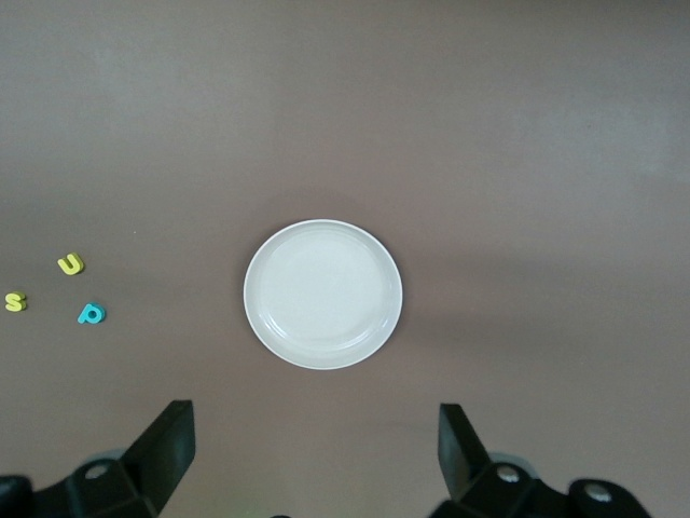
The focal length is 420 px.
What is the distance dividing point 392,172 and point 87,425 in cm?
55.5

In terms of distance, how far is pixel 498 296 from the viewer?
0.549m

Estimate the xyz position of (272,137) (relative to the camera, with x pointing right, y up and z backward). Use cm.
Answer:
(-9.0, 14.7, -49.8)

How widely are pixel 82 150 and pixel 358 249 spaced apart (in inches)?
13.96

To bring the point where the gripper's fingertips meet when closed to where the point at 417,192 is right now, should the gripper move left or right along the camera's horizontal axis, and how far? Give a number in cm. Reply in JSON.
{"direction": "right", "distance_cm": 9.7}

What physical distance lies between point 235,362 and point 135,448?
0.470m

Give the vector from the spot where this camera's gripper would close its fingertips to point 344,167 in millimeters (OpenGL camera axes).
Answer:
(7, 172, -343)

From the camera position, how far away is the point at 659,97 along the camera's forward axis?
49.2 centimetres

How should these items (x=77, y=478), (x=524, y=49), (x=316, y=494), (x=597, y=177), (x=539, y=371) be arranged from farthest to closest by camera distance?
1. (x=316, y=494)
2. (x=539, y=371)
3. (x=597, y=177)
4. (x=524, y=49)
5. (x=77, y=478)

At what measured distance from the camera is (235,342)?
1.844 feet

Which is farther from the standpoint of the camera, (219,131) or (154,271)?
(154,271)

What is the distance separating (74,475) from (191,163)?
0.453 m

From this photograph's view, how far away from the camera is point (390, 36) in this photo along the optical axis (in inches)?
18.60

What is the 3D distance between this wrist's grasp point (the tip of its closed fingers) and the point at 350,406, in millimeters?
447

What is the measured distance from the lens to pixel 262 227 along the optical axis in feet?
1.718

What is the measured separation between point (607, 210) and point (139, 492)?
57.8cm

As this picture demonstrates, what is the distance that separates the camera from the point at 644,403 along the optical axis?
58.9 centimetres

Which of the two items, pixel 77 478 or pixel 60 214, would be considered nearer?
pixel 77 478

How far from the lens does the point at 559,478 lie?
614mm

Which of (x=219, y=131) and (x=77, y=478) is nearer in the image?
(x=77, y=478)

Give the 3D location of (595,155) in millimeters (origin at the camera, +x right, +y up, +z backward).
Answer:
(304, 128, -507)

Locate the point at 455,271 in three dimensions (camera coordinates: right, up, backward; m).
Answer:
(0.139, -0.014, -0.540)

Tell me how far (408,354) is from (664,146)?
0.411 meters

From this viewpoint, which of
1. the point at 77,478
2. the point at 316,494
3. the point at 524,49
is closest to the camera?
the point at 77,478

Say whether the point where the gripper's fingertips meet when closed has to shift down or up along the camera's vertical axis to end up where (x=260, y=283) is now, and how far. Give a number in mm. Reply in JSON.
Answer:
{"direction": "up", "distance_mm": 31}

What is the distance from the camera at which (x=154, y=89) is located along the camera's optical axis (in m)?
0.482

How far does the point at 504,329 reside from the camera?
0.560 meters
